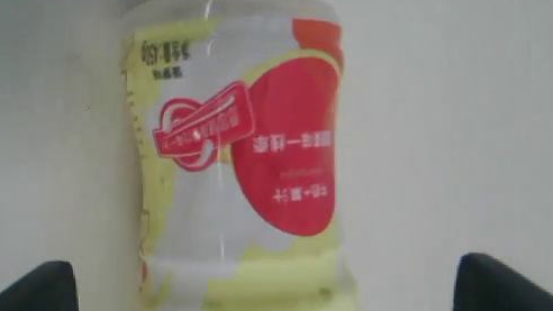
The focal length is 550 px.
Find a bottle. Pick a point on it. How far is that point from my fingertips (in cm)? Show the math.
Where the fingertips would meet: pixel (266, 299), depth ≈ 12.0 cm
Bottle: pixel (244, 234), depth ≈ 13.6 cm
Forward = object depth - fingertip depth = 13.6 - 12.0 = 1.6 cm
Right of the fingertips ≈ -0.5 cm
Down from the fingertips ≈ -1.2 cm
Straight-line distance = √(forward² + right² + down²) = √(1.6² + (-0.5)² + (-1.2)²) = 2.1 cm
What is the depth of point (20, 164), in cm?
16.1
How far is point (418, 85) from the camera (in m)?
0.258
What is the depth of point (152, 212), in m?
0.149
